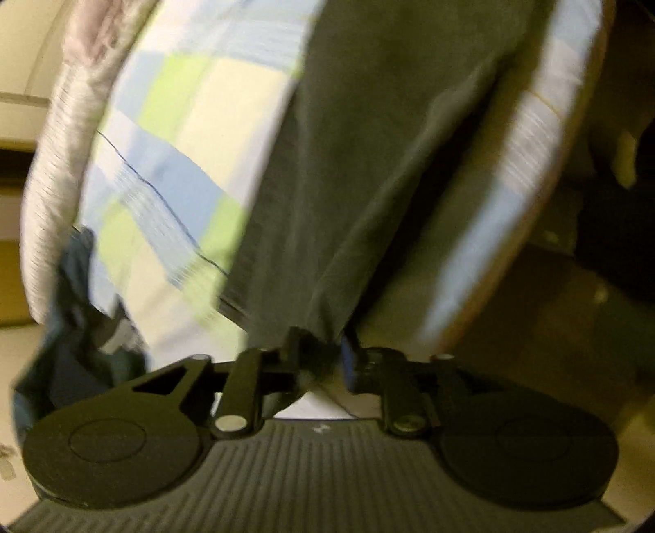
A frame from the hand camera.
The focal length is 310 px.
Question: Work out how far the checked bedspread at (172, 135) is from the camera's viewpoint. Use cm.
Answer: The camera is 35.9 cm from the checked bedspread at (172, 135).

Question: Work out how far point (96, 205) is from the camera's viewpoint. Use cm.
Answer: The camera is 53.1 cm from point (96, 205).

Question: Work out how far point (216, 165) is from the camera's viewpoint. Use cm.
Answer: The camera is 30.5 cm from point (216, 165).

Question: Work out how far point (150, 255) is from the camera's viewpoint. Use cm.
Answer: The camera is 38.8 cm from point (150, 255).

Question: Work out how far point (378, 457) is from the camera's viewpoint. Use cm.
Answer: The camera is 4.9 cm from point (378, 457).

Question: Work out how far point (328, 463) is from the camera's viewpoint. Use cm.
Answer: The camera is 4.8 cm from point (328, 463).

